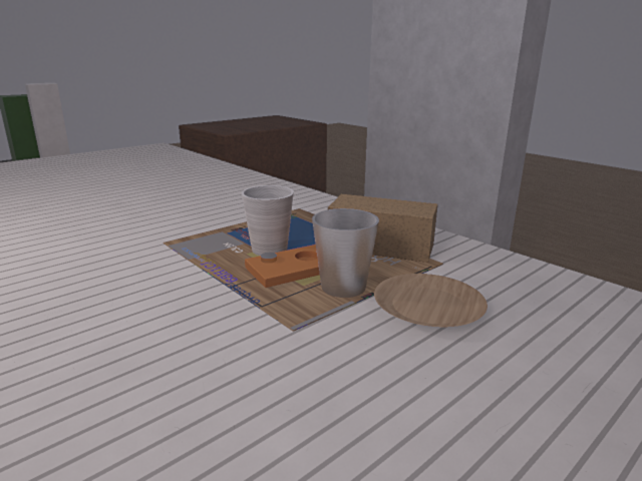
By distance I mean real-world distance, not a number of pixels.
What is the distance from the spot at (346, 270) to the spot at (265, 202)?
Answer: 17.4cm
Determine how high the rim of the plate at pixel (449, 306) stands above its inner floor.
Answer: 1.0cm
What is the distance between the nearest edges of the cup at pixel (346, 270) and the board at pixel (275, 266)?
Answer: 1.6cm
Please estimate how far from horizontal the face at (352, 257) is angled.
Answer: 82°
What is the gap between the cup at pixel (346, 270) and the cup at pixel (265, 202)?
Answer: 8.8cm
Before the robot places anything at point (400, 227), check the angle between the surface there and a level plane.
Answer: 90°
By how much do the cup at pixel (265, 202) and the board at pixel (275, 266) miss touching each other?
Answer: 1.5cm
